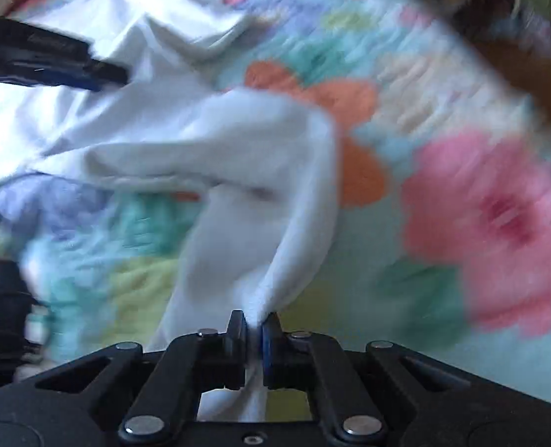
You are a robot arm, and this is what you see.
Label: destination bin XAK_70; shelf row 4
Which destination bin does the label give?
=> XAK_70
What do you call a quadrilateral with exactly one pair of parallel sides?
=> It is called a trapezoid, or a trapezium in British English.
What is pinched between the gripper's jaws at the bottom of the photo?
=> Pale cloth
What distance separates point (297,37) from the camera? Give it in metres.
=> 0.350 m
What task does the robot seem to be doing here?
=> It seems to be handling a piece of cloth, perhaps to fold or straighten it.
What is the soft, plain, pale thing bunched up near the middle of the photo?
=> It is a piece of white or pale grey cloth.
